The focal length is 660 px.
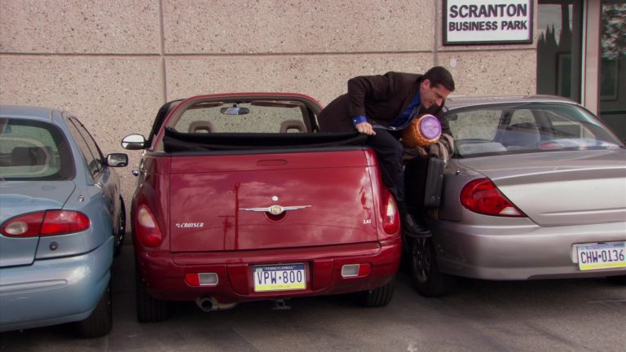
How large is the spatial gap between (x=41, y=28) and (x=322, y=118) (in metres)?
4.15

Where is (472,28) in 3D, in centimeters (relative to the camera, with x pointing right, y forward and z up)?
(204, 844, 190)

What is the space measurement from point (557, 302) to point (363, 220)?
1769 mm

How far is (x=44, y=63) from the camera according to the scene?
7605mm

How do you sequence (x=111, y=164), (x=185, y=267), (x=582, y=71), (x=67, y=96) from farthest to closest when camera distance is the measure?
(x=582, y=71) → (x=67, y=96) → (x=111, y=164) → (x=185, y=267)

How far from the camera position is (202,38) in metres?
7.95

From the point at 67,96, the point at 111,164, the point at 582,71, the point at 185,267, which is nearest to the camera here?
the point at 185,267

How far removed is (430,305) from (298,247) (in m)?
1.42

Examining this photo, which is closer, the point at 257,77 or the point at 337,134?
the point at 337,134

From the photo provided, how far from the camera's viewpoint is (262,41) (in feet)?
26.5

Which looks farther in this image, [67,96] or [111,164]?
[67,96]

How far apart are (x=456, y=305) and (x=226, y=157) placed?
2029 millimetres

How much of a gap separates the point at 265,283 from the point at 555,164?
2.04m

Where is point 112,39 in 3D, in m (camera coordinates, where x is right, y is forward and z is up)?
(-2.35, 7.74, 1.61)

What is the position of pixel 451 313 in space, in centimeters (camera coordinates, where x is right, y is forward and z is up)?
(96, 459, -96)

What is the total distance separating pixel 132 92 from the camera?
7801 mm

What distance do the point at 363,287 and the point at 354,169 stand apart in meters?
0.72

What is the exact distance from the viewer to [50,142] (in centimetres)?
411

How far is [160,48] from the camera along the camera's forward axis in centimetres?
787

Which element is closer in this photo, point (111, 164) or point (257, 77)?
point (111, 164)

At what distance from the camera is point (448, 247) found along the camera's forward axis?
4453 millimetres

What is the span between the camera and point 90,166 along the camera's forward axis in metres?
4.47

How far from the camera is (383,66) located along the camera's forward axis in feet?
27.3
